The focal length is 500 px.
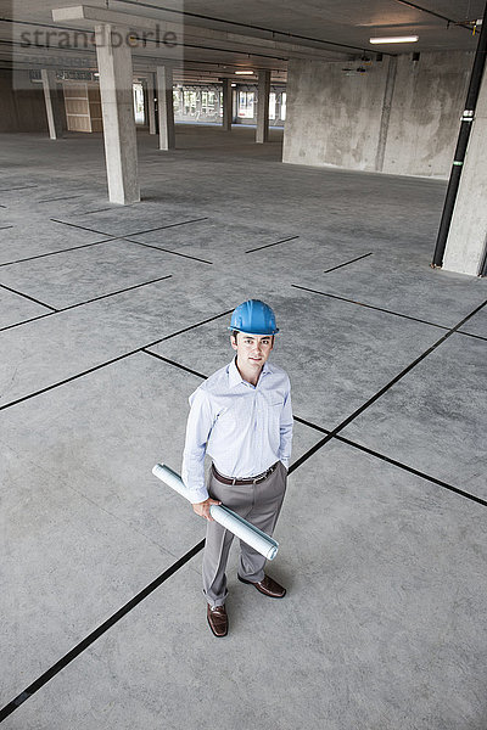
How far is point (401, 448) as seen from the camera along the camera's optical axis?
4098 mm

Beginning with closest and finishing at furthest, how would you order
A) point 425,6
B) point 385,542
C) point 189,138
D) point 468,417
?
point 385,542, point 468,417, point 425,6, point 189,138

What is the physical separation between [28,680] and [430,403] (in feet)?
12.5

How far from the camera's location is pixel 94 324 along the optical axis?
6.13 meters

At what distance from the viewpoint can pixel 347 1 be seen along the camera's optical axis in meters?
10.1

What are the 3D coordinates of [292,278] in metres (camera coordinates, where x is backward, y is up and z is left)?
(-8.09, 1.40, -0.79)

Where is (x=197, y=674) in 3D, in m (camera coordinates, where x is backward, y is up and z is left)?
(-2.38, -1.46, 0.22)

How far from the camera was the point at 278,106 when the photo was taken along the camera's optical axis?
56.3 meters

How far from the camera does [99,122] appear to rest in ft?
131

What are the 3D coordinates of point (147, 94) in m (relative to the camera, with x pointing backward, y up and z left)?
(-38.19, 20.49, 7.23)

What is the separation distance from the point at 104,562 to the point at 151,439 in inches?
48.2

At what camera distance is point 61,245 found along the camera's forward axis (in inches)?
370

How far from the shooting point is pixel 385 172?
68.3 feet

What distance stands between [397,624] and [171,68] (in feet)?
99.6

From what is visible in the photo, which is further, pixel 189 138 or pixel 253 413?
pixel 189 138

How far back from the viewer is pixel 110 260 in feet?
28.3

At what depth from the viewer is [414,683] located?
2.39m

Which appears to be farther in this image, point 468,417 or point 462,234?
point 462,234

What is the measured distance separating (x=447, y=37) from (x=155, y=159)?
40.7ft

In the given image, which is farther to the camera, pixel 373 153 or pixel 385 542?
pixel 373 153

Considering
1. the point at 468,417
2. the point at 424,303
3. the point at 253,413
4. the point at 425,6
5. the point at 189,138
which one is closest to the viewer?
the point at 253,413

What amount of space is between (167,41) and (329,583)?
695 inches

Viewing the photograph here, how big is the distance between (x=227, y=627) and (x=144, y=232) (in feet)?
29.9
